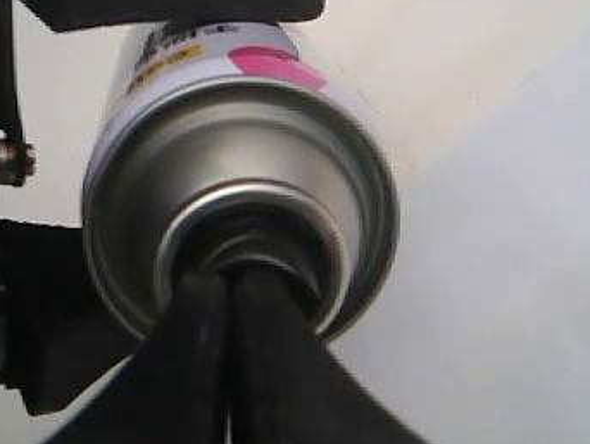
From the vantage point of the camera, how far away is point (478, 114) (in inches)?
12.81

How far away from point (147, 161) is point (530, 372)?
0.171 m

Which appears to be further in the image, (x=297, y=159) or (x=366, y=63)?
(x=366, y=63)

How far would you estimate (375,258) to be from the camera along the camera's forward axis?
15.8 cm

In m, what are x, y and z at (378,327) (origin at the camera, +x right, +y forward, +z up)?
(0.029, 0.312, -0.037)

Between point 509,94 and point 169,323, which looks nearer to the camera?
point 169,323

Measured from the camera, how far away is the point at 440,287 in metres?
0.303

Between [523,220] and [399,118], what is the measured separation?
7.8cm

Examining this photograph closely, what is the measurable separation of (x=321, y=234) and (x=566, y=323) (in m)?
0.157

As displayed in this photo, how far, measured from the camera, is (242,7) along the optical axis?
0.587 feet

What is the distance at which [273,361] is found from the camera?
0.299ft

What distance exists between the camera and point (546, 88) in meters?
0.310

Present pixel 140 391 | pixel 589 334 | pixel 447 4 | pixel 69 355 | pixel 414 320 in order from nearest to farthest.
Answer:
pixel 140 391 < pixel 69 355 < pixel 589 334 < pixel 414 320 < pixel 447 4

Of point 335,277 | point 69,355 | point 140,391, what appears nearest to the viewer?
point 140,391

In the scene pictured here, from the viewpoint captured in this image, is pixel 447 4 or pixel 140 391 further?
pixel 447 4

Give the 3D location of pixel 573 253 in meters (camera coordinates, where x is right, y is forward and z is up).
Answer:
(0.086, 0.278, -0.009)

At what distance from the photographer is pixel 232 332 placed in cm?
10.1

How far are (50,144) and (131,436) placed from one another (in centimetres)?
48.0

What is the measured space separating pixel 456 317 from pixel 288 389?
0.709 feet

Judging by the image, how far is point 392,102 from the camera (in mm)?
357

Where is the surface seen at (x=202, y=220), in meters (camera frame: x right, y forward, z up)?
(-0.014, 0.132, 0.000)

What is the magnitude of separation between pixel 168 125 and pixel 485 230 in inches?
7.26

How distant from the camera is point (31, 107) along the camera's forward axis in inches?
22.41
